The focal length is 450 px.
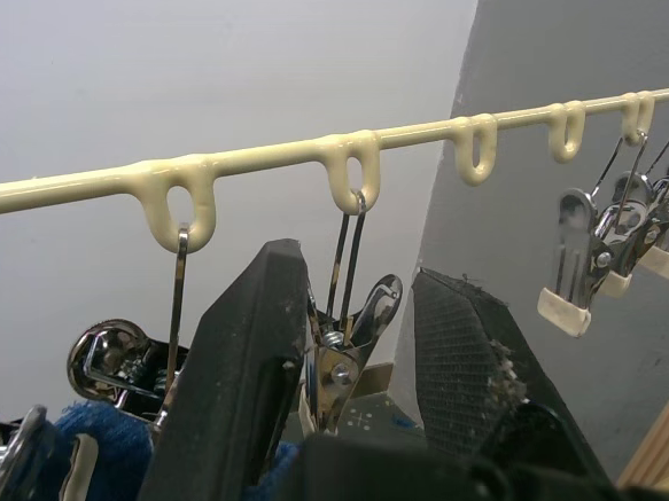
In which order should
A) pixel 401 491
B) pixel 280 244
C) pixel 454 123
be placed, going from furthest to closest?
pixel 454 123 → pixel 280 244 → pixel 401 491

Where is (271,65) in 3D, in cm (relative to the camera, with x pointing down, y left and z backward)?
(-27.7, 9.5, -67.4)

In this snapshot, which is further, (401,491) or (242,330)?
(242,330)

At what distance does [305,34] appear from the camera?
68.0cm

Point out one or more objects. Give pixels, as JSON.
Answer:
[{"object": "small silver metal clip", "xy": [343, 358]}]

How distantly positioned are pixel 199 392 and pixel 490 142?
0.138 metres

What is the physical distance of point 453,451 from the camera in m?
0.073

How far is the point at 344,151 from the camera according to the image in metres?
0.136

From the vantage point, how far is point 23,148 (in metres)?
0.581

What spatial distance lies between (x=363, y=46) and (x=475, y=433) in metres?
0.748

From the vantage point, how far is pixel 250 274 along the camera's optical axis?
8.3cm

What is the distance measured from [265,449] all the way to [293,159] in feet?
0.289

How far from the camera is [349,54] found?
0.720m

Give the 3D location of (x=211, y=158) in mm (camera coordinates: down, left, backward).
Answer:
(-23, 30, -111)

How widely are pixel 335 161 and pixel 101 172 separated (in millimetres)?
64

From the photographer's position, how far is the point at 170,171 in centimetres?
10.3

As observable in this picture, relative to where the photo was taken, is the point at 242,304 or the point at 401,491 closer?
the point at 401,491

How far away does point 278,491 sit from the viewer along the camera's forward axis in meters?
0.053
